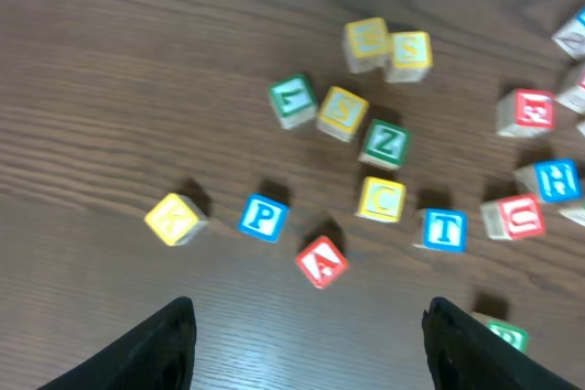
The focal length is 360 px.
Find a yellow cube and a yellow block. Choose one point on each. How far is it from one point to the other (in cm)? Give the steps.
Yellow cube: at (381, 207), depth ≈ 27.5 cm
Yellow block: at (366, 31), depth ≈ 29.1 cm
Offset in the image plane ≈ 14.3 cm
Depth offset = 29.1 − 27.5 = 1.6 cm
Total distance = √(offset in the image plane² + depth offset²) = √(14.3² + 1.6²) = 14.4 cm
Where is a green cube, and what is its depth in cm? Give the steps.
Position in the image: (386, 147)
Opposite edges: (379, 166), (393, 124)
Apparent size = √((393 − 379)² + (166 − 124)²) = 44 px
True size ≈ 3.4 cm
Distance from the camera = focal length × true size ÷ apparent size = 360 × 3.4 ÷ 44 = 27.8 cm
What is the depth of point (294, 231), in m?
0.304
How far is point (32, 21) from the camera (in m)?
0.329
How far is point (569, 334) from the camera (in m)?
0.292
